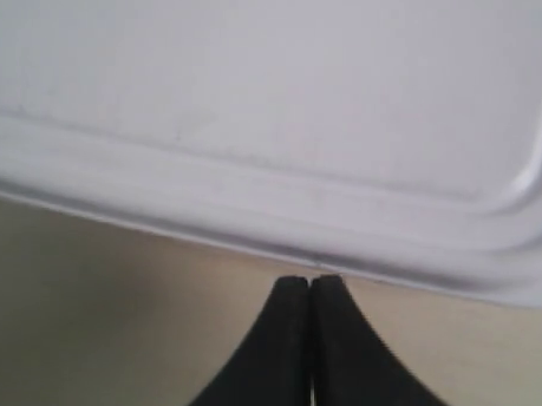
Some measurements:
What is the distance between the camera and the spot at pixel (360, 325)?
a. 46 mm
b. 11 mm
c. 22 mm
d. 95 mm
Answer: d.
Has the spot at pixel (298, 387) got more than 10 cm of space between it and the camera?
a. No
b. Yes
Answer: a.
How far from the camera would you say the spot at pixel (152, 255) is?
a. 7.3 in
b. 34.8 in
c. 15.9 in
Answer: a.
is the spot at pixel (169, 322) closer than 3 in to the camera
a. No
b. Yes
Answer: a.
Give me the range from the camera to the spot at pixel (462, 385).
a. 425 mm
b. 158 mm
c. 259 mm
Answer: b.
